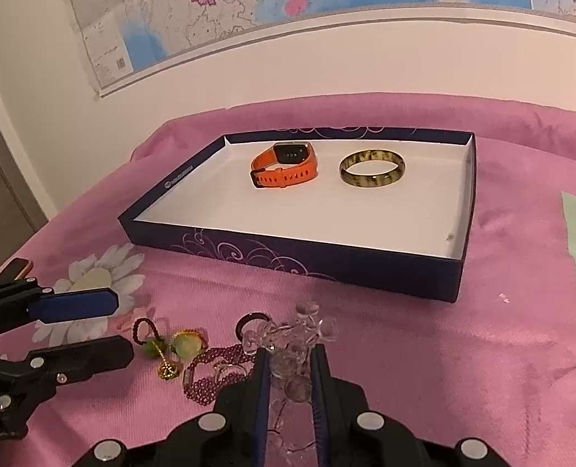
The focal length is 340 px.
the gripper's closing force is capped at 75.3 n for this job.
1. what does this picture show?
a robot gripper is holding a clear beaded bracelet over a pink cloth, with more jewelry beside it and a shallow box holding an orange wristband and a patterned bangle.
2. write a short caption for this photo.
a gripper sorting bracelets into a shallow box.
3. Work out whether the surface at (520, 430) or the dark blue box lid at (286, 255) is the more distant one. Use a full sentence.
Between the surface at (520, 430) and the dark blue box lid at (286, 255), the object deeper in the scene is the dark blue box lid at (286, 255).
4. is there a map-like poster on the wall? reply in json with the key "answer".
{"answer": "yes"}
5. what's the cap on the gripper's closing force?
the closing force is capped at 75.3 n.
